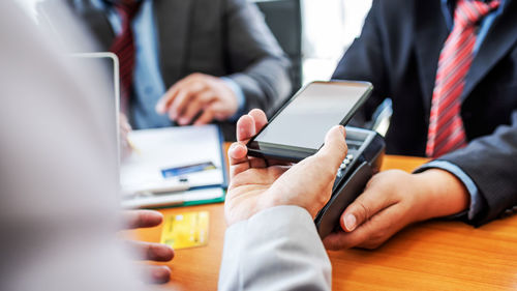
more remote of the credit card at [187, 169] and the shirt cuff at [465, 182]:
the credit card
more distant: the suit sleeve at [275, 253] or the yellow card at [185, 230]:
the yellow card
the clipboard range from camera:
934 mm
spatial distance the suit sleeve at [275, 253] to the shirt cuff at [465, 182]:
359 mm
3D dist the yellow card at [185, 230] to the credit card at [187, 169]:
176 mm
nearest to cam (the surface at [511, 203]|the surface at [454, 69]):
the surface at [511, 203]
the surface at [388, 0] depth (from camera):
1145 mm
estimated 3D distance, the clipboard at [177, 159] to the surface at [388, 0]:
588 mm
